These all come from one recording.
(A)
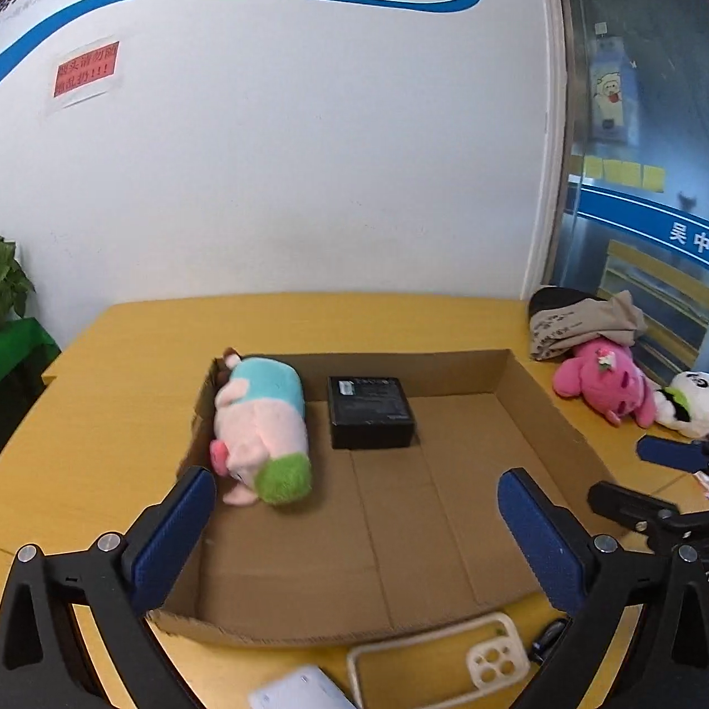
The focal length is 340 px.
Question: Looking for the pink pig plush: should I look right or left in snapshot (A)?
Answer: right

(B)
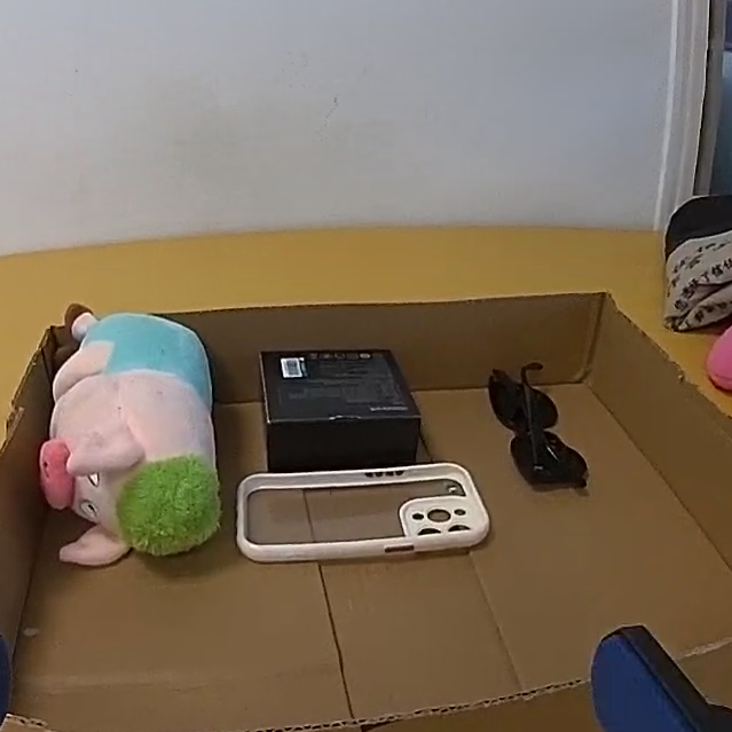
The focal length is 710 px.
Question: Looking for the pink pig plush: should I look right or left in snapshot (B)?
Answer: left

